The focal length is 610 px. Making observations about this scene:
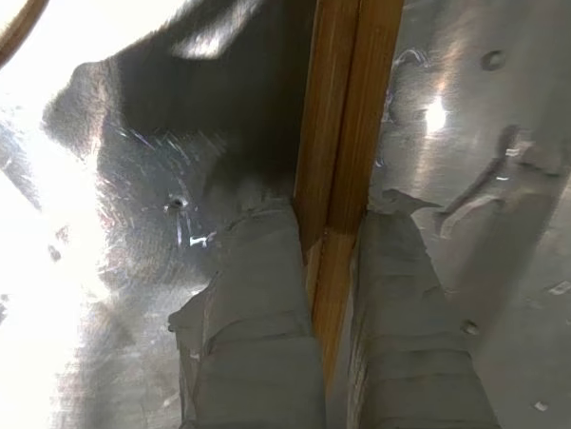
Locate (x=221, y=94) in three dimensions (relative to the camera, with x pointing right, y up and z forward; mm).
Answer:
(-14, 27, 139)

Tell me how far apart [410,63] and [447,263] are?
60mm

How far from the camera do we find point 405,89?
0.143m

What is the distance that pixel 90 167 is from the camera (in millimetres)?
142

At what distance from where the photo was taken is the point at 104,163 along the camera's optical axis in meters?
0.142

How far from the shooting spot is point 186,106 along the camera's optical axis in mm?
138

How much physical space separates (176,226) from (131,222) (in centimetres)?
1.1

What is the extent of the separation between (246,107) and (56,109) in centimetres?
4.3

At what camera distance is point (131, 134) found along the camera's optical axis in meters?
0.139

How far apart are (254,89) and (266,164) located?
1.8 centimetres

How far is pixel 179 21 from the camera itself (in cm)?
13.2

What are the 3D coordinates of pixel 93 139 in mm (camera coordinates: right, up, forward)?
(-44, 17, 140)

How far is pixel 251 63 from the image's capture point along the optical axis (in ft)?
0.453

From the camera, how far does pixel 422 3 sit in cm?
13.5
